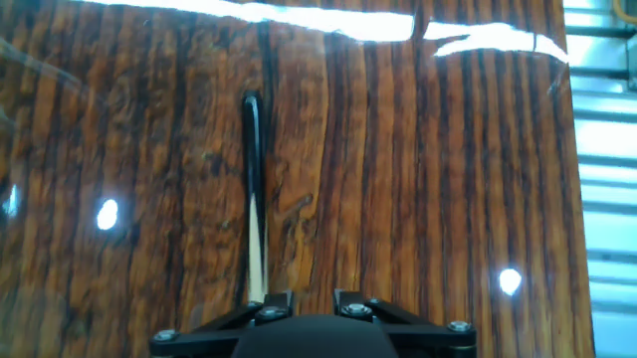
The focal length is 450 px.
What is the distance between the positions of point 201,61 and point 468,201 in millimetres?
273

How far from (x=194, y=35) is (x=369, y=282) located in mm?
279

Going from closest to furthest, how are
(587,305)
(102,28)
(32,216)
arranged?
(587,305) → (32,216) → (102,28)

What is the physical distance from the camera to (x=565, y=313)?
36.3 centimetres

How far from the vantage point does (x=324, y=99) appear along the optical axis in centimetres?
40.9

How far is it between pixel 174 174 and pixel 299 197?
0.11m

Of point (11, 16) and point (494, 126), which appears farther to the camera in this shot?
point (11, 16)

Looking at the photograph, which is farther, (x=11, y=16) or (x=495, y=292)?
(x=11, y=16)

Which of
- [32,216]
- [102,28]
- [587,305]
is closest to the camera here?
[587,305]

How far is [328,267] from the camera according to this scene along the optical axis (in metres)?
0.38

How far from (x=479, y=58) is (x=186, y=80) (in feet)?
0.88

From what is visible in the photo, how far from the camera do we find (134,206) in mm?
397

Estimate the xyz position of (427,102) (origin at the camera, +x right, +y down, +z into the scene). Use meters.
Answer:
(0.095, -0.065, 0.404)

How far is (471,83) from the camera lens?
15.96 inches

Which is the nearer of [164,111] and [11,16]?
[164,111]

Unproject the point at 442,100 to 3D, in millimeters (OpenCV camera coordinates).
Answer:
(108, -66, 403)

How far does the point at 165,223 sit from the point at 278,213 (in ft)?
0.32

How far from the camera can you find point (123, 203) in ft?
1.31

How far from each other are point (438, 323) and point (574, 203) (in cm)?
15.4

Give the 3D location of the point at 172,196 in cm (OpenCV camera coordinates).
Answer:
(-13.2, 1.9, 39.8)

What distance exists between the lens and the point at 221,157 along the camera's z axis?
1.321ft

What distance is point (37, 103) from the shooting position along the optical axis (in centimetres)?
42.1

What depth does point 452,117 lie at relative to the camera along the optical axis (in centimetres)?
40.0
